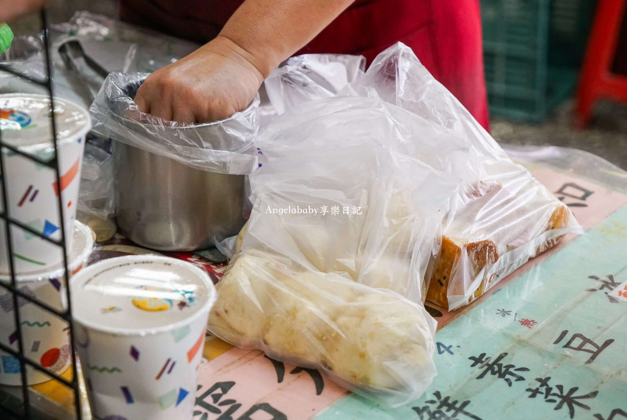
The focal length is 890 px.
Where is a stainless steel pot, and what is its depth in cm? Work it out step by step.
Pixel: (176, 184)
Endpoints: (110, 102), (225, 237)
Size in the image = √((225 − 110)² + (237 − 102)²) = 177 px
Actual size ≈ 15.4 cm
Distance = focal length × actual size ÷ size in the image = 890 × 15.4 ÷ 177 = 77.4 cm
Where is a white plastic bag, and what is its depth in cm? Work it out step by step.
Pixel: (374, 226)
Endpoints: (274, 357), (462, 108)
Size in the image = √((462 − 274)² + (357 − 108)²) = 312 px
Actual size ≈ 26.4 cm
Distance = focal length × actual size ÷ size in the image = 890 × 26.4 ÷ 312 = 75.3 cm
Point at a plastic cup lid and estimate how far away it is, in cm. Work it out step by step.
Pixel: (140, 295)
Endpoints: (72, 297), (215, 291)
Size in the image = √((215 − 72)² + (297 − 291)²) = 143 px
Actual size ≈ 9.4 cm
Distance = focal length × actual size ÷ size in the image = 890 × 9.4 ÷ 143 = 58.5 cm
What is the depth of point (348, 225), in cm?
75.1
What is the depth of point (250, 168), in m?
0.774
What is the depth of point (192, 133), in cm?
74.3
